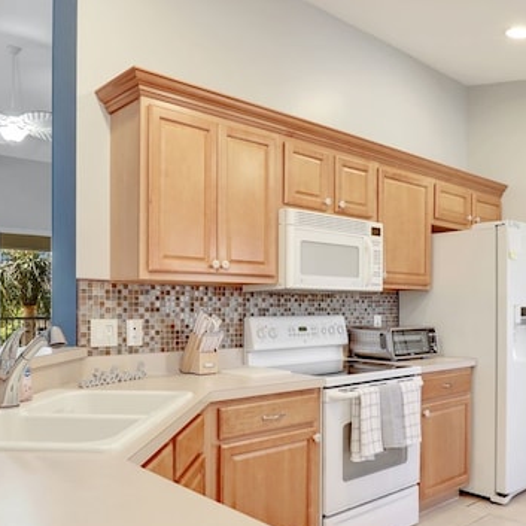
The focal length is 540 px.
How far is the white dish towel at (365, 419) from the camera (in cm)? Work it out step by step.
Edges: (364, 387), (367, 460)
Actual span ≈ 35.4 cm
Span in the image = sqrt((367 - 364)^2 + (460 - 387)^2) = 73 px
Depth = focal length * actual span / span in the image = 540 * 35.4 / 73 = 261.9 cm
